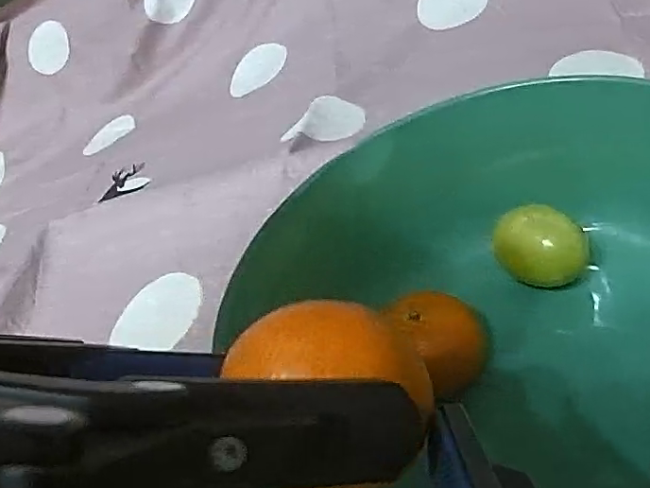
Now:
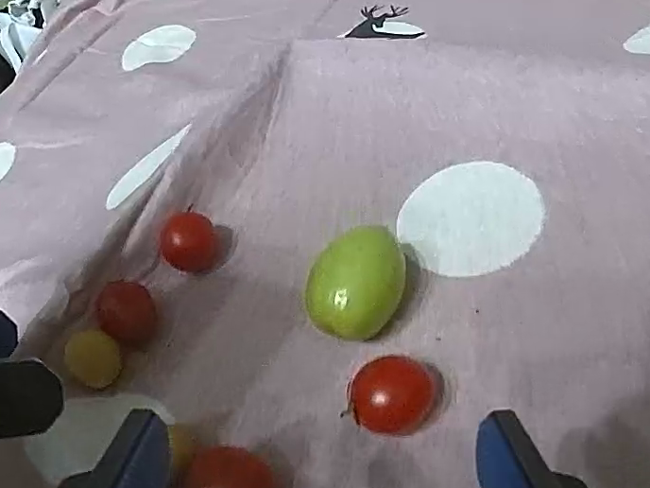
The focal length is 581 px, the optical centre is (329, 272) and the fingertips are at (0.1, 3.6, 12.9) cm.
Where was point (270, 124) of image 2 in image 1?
[37, 292]
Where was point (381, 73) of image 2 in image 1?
[105, 230]
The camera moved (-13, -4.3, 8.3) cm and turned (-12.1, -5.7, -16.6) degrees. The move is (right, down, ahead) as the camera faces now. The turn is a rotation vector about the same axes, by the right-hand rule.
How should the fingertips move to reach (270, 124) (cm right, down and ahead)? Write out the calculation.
Same point in image 1: (37, 292)
Lens distortion: too large to triangulate
Depth ≈ 32.7 cm
Right of the camera ≈ -3.4 cm
Down from the camera ≈ -8.5 cm
From the fingertips = (right, down, depth) - fingertips = (-3.4, -8.5, 32.7) - (0.1, 3.6, 12.9) = (-3.5, -12.1, 19.8) cm
Is that point where the fingertips would close? no
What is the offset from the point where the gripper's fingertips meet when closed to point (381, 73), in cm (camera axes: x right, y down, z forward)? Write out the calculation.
Same point in image 1: (105, 230)
Lens distortion: too large to triangulate
Depth ≈ 31.9 cm
Right of the camera ≈ 3.0 cm
Down from the camera ≈ -11.4 cm
From the fingertips = (right, down, depth) - fingertips = (3.0, -11.4, 31.9) - (0.1, 3.6, 12.9) = (2.9, -15.0, 19.0) cm
Is that point where the fingertips would close? no
